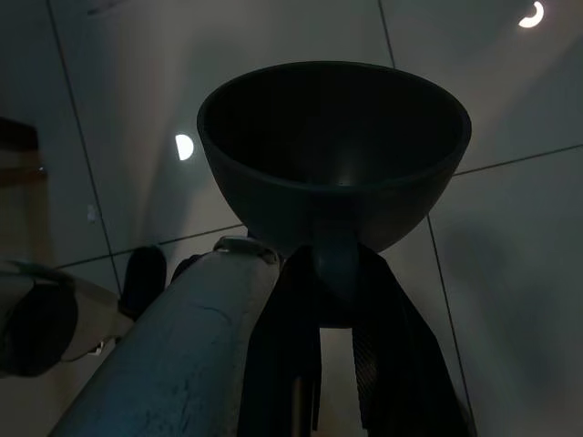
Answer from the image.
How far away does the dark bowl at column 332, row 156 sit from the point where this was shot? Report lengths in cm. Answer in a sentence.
From the lens, the dark bowl at column 332, row 156 is about 18.0 cm away.

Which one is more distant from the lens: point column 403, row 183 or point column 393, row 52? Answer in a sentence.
Of point column 403, row 183 and point column 393, row 52, the one sitting further away is point column 393, row 52.

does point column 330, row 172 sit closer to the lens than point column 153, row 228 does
yes

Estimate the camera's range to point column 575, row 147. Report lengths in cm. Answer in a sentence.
From the lens, point column 575, row 147 is about 63.3 cm away.

